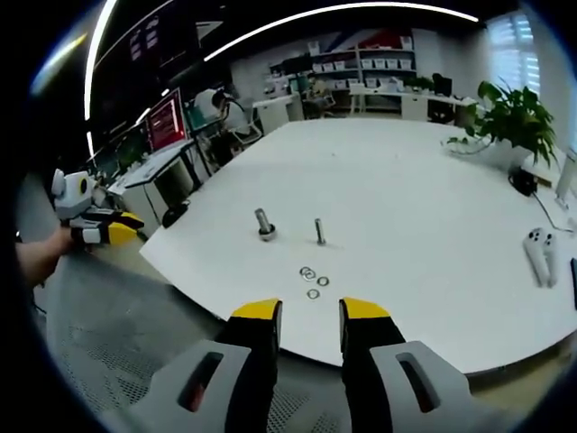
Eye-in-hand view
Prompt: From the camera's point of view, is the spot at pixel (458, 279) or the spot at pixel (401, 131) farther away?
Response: The spot at pixel (401, 131)

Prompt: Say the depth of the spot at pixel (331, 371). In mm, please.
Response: 179 mm

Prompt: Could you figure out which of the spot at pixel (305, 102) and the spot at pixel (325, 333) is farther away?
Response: The spot at pixel (305, 102)

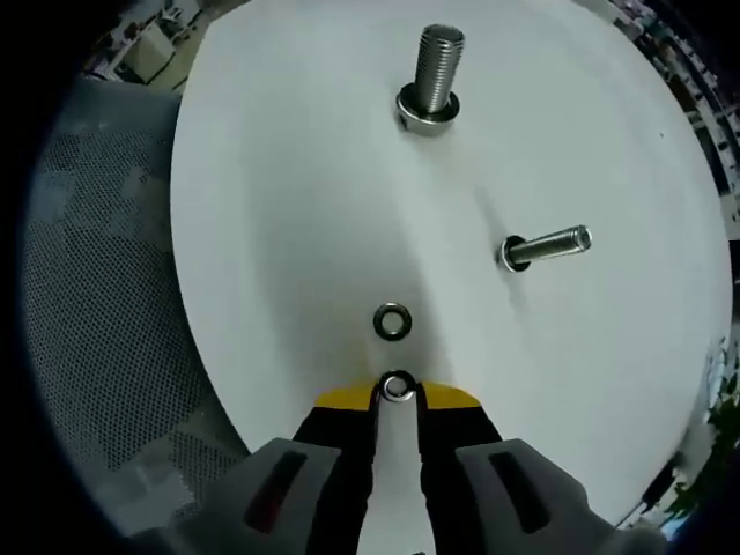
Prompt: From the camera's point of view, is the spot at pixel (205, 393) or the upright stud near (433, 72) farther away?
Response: The spot at pixel (205, 393)

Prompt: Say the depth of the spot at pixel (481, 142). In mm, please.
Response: 125 mm

